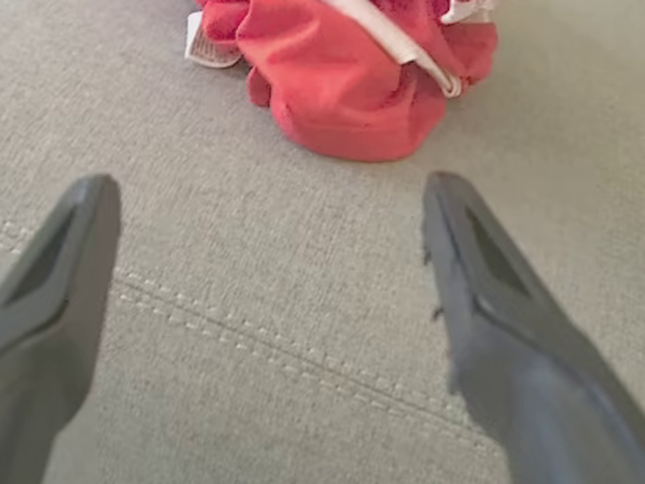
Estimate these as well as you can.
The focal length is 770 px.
From the camera, how far is the seat at pixel (46,66) in centimetres? Tell me briefly.
34.4 centimetres.
Does the gap between the lens and the spot at pixel (547,108) exceed 20 centimetres?
Yep
Work out how far the spot at pixel (573,33) is from the seat at pixel (46,66). I need it in centimetres. Tell me briefly.
Best guess: 32.1 centimetres.
depth from camera for the spot at pixel (216,469)
I need it in centimetres. Tell me briefly.
About 29.8 centimetres from the camera.
